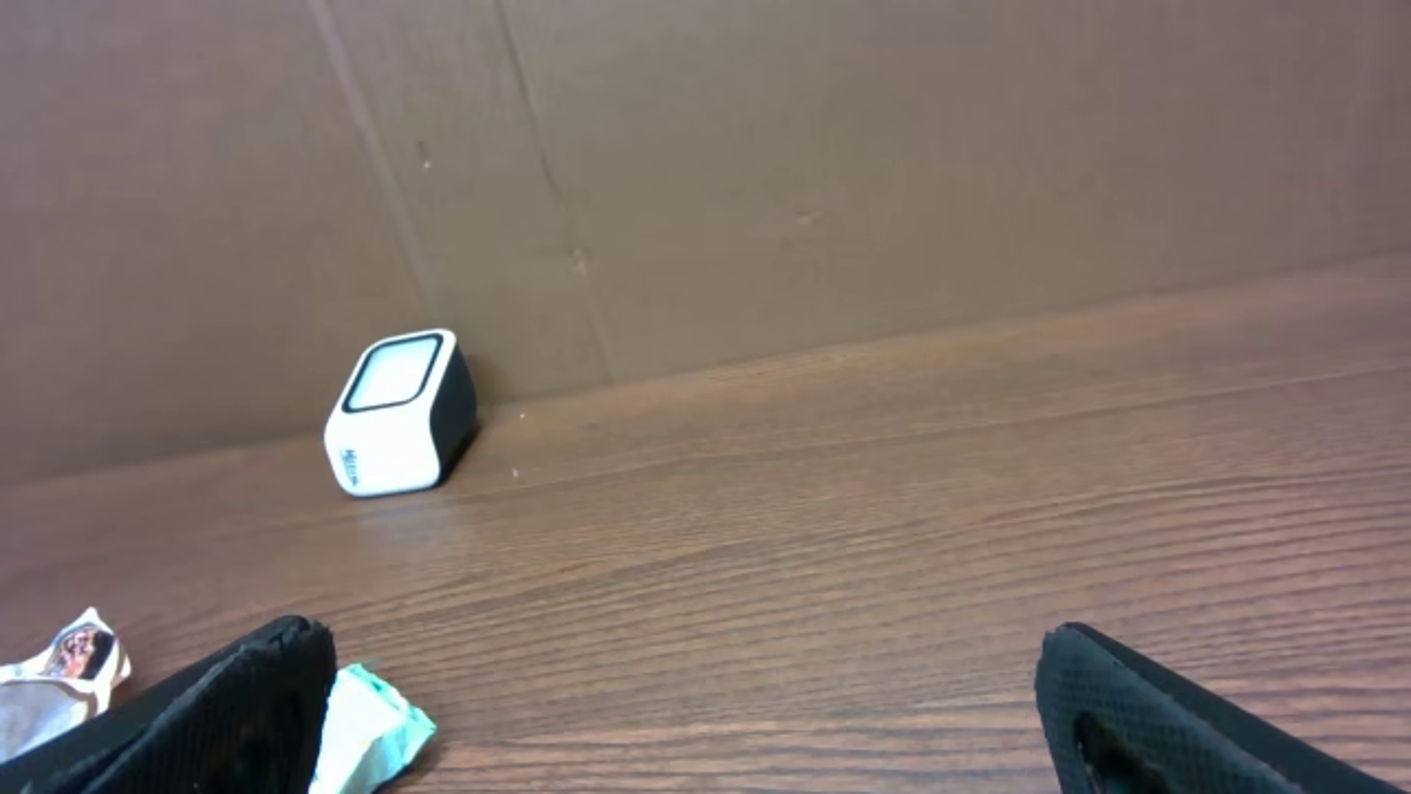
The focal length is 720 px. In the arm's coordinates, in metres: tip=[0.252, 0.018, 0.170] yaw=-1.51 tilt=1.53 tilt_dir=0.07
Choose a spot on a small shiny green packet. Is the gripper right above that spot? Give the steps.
Small shiny green packet: at (380, 728)
Where the gripper would land: below the picture
Gap right in the picture ≈ -0.175 m
Gap up in the picture ≈ 0.137 m
Picture right, in the arm's axes = (cos(yaw), sin(yaw)) = (cos(-1.51), sin(-1.51)) = (0.061, -0.998)
Picture up, in the arm's axes = (-sin(yaw), cos(yaw)) = (0.998, 0.061)
Move = gap right * picture right + gap up * picture up = -0.175 * (0.061, -0.998) + 0.137 * (0.998, 0.061) = (0.126, 0.183) m
Target = tip + move = (0.252, 0.018) + (0.126, 0.183) = (0.378, 0.201) m
Length of the move = sqrt(0.126^2 + 0.183^2) = 0.222 m
Lined up (within 0.02 m)? 0.222 >= 0.02, so no
